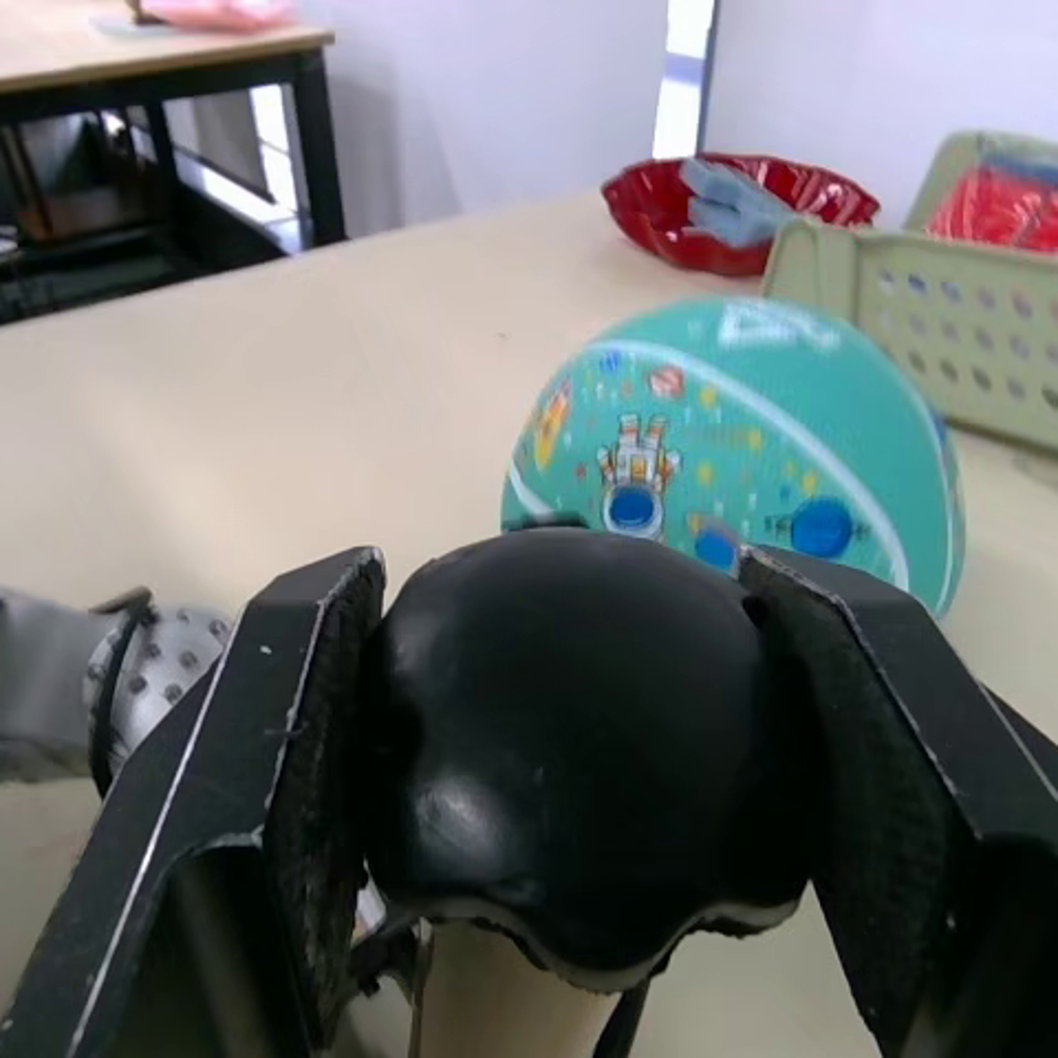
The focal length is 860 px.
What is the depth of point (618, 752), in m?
0.070
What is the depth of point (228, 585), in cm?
44.0
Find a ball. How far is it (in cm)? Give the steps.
Location: (724, 424)
Opposite edges: (546, 390), (956, 484)
Size in pixels = √((956 − 546)² + (484 − 390)²) = 421 px
Actual size ≈ 13.2 cm
Depth = focal length × actual size / size in pixels = 860 × 13.2 / 421 = 27.0 cm
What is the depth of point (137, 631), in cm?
28.3
